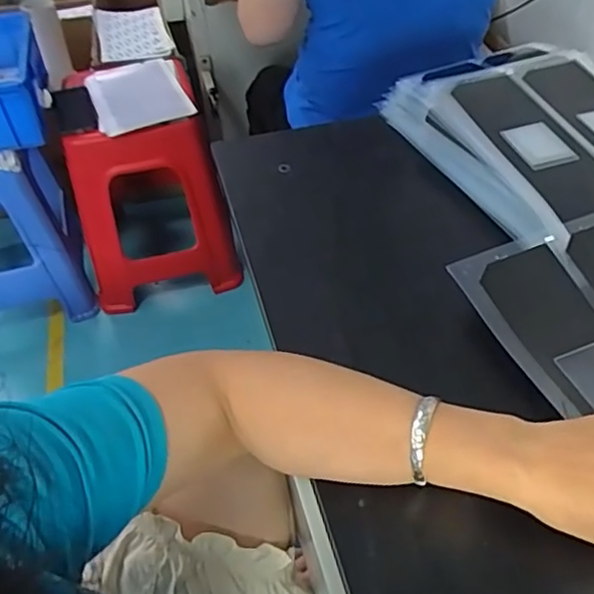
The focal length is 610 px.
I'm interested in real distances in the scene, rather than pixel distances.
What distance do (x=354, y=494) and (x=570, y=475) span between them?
141mm

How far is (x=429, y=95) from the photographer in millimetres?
691

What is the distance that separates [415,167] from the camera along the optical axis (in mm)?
664

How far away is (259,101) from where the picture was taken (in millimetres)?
1385

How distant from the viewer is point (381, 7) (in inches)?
34.43

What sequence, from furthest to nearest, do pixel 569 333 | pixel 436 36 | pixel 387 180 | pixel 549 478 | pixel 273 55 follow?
1. pixel 273 55
2. pixel 436 36
3. pixel 387 180
4. pixel 569 333
5. pixel 549 478

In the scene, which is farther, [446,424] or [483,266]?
[483,266]

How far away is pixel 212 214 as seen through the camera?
140.3 cm

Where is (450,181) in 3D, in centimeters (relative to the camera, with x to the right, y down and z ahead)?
(16.1, -12.0, 64.1)

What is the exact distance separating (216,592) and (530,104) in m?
0.57

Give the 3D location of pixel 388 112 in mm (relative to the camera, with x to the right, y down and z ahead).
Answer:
(105, -213, 708)

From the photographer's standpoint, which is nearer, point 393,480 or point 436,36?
point 393,480

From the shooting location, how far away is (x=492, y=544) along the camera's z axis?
43.7 cm

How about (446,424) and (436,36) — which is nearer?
(446,424)

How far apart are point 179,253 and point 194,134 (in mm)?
336

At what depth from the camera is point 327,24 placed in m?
0.92

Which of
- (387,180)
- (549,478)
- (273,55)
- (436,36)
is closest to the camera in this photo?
(549,478)

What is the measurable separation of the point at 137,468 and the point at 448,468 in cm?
19.9

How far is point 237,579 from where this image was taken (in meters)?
0.51

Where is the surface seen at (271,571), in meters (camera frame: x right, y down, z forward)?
(-0.022, 0.235, 0.526)

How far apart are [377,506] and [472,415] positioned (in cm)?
9.4

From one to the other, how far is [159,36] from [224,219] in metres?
0.49

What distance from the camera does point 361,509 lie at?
1.402 ft
